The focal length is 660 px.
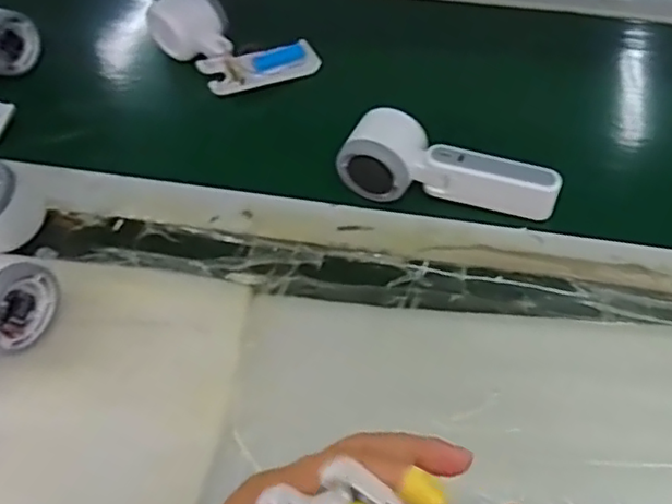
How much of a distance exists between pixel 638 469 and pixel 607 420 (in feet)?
0.108

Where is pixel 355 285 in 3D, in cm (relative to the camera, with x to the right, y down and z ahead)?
(1.7, 2.4, 48.7)

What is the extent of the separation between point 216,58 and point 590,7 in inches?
17.18

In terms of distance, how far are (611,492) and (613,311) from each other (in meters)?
0.123

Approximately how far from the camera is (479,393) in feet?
1.395

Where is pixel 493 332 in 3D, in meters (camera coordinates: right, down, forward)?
(0.110, 0.055, 0.449)

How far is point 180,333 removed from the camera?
1.533 ft

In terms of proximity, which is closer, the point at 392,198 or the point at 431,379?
the point at 431,379

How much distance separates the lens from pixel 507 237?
1.605 feet

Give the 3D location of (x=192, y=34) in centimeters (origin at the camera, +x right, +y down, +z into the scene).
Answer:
(-12.8, -20.3, 63.3)

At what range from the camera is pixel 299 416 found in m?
0.434

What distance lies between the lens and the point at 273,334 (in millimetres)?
465

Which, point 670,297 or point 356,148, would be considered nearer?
point 670,297

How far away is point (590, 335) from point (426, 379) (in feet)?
0.378

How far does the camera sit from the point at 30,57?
2.202ft

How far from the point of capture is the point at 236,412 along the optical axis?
0.436m

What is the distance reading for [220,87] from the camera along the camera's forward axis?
0.606 meters

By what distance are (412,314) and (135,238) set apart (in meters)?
0.221

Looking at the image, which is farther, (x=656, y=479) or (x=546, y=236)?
(x=546, y=236)

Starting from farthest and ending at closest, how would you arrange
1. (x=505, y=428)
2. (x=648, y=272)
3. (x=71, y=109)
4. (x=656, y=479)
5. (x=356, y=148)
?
(x=71, y=109), (x=356, y=148), (x=648, y=272), (x=505, y=428), (x=656, y=479)

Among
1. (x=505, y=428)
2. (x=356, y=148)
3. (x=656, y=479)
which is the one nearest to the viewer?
(x=656, y=479)

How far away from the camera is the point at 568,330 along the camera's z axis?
438 millimetres

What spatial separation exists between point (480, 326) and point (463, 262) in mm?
54
